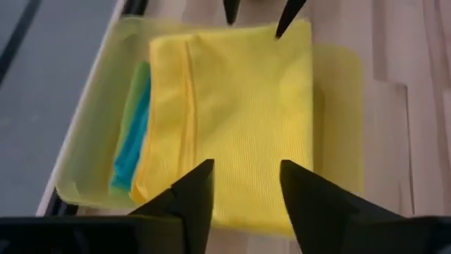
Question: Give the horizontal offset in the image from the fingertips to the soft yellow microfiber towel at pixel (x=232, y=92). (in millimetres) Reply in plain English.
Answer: Approximately 5 mm to the left.

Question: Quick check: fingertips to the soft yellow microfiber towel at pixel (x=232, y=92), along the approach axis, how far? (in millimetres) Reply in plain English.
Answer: 117 mm more.

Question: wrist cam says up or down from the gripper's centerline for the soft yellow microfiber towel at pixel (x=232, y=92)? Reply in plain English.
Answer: Up, toward the soft yellow microfiber towel at pixel (x=232, y=92).

